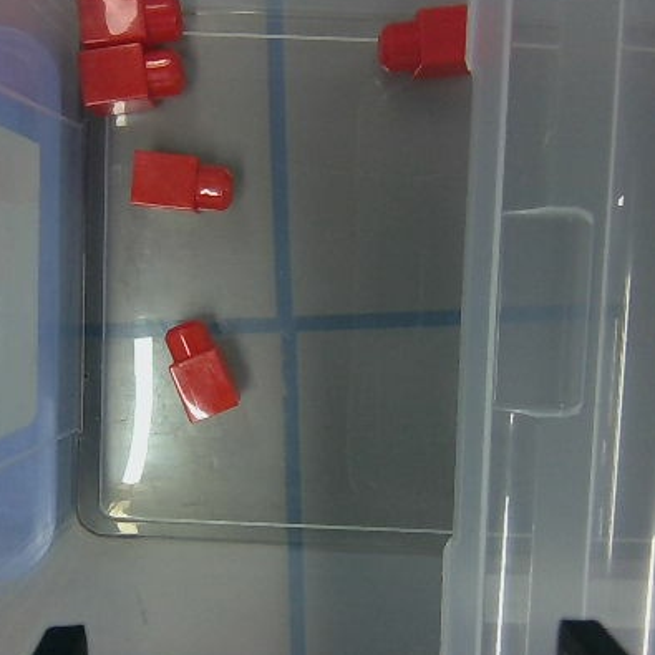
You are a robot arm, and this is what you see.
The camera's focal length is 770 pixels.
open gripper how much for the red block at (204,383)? 3 cm
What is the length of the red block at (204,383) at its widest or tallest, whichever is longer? 6 cm
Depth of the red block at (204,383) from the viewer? 45 cm
